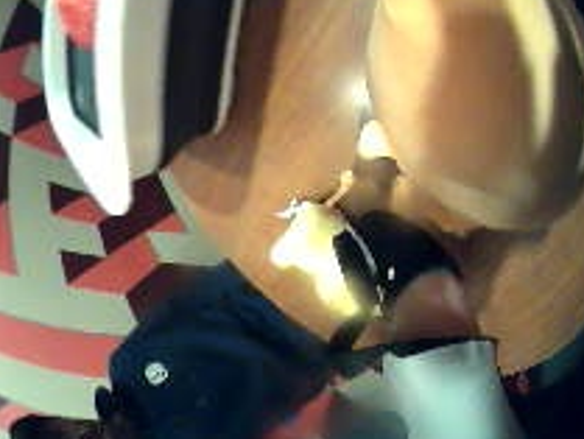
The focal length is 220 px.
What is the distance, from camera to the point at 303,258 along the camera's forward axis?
5.83 inches

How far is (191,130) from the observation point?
0.434 feet

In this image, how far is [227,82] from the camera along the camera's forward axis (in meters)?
0.14

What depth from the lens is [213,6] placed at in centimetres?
8.8
